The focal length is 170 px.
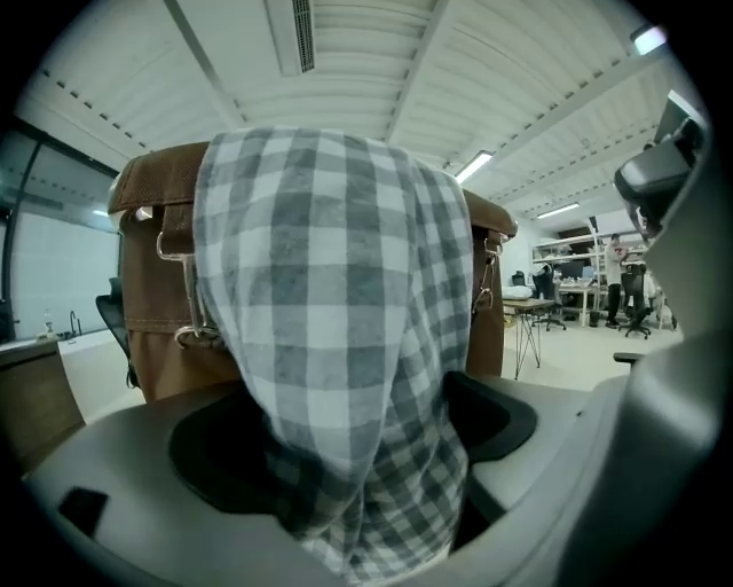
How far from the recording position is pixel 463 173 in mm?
2120

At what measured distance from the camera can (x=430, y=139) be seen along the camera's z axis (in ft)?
6.245

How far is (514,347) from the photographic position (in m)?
2.032

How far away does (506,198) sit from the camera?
346.8 cm

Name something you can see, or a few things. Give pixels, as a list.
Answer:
- cloth (344,321)

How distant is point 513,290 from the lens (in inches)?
65.56

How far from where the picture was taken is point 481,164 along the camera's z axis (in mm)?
1815

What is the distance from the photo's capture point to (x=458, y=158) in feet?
7.458

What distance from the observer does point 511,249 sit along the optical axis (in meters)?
3.893
